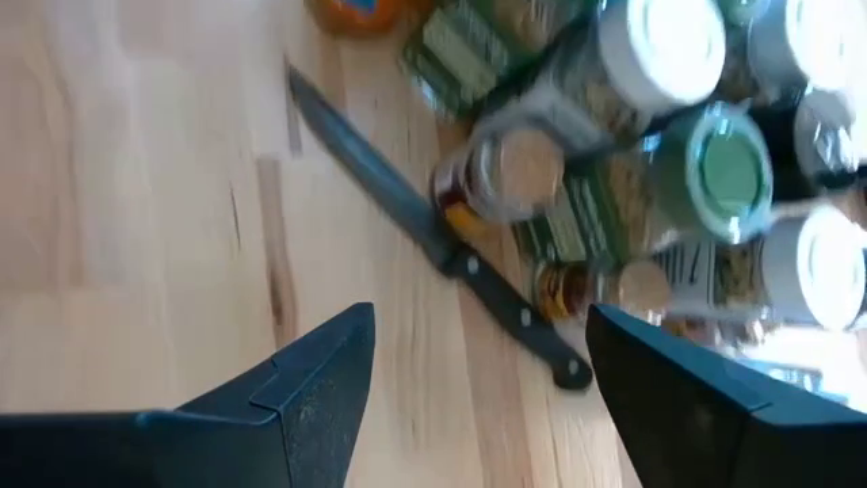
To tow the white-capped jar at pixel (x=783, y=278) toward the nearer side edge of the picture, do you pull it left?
no

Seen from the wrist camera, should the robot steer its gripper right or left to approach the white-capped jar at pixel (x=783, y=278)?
right

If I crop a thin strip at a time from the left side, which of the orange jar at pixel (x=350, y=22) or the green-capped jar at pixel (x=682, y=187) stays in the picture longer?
the green-capped jar

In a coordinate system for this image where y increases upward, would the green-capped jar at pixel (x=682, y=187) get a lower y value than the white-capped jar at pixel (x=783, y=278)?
no

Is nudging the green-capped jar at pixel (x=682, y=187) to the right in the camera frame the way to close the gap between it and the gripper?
no

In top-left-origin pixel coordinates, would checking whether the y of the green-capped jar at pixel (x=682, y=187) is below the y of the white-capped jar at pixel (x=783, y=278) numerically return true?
yes

